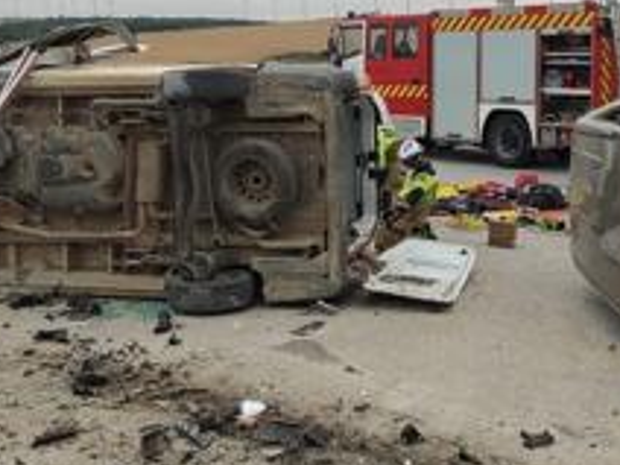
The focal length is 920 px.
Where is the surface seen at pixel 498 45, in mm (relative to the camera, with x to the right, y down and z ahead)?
(2850, -2810, 13471)

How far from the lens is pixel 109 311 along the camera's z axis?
20.6 ft

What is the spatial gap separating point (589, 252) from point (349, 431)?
2.38 metres

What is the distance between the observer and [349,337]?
5.46 m

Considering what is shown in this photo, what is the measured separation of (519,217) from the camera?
9.17 m

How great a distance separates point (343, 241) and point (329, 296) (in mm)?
378

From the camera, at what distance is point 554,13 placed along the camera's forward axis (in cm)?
1274

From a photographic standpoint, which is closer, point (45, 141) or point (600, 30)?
point (45, 141)

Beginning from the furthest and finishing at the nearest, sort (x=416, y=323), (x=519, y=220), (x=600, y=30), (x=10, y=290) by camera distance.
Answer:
(x=600, y=30) → (x=519, y=220) → (x=10, y=290) → (x=416, y=323)

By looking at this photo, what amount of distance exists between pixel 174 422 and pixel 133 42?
13.7 feet

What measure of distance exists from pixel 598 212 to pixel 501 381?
4.63ft

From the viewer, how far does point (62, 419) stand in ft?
14.1

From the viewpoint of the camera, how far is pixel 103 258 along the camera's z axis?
6659mm

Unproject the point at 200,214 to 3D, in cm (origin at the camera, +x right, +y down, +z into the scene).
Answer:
(-69, -12, 625)

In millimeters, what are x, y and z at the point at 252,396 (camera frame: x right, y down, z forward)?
(-250, 779, 4517)

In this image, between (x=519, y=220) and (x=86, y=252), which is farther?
(x=519, y=220)

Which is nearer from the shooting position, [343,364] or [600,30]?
[343,364]

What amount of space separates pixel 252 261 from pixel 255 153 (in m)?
0.71

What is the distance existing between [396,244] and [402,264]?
3.64 feet

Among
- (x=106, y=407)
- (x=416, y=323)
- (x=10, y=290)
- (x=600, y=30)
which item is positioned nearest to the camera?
(x=106, y=407)

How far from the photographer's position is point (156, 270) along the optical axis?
6466mm

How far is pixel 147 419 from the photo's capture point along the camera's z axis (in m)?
4.26

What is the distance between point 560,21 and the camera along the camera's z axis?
500 inches
